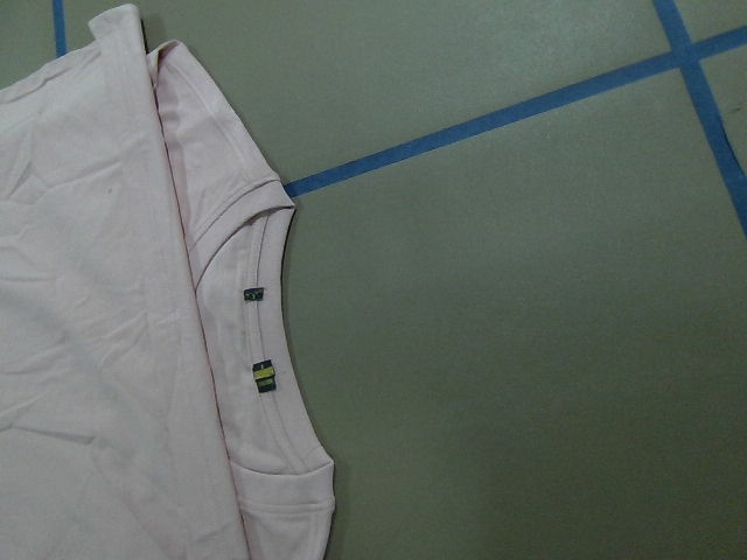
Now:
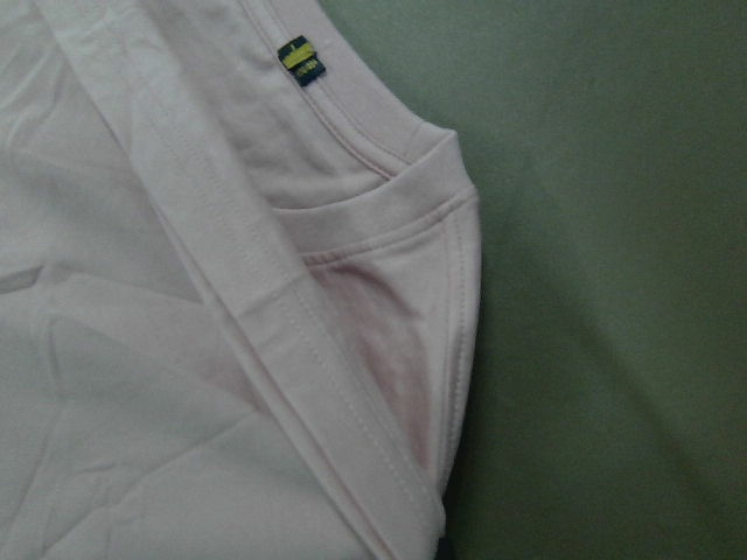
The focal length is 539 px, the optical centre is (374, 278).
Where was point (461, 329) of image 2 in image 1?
out of view
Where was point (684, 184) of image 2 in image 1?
out of view
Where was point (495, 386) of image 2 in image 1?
out of view
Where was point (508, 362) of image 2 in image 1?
out of view
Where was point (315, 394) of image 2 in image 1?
out of view
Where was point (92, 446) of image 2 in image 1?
out of view
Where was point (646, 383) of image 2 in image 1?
out of view
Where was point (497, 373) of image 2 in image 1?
out of view
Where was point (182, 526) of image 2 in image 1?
out of view
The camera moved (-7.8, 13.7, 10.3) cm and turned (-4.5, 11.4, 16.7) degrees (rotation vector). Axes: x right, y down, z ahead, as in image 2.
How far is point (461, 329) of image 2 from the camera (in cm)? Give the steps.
In image 1: out of view, so can't triangulate
Depth by eye ≈ 18.7 cm
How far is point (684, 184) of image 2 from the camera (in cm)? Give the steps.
In image 1: out of view, so can't triangulate
Depth by eye ≈ 18.6 cm
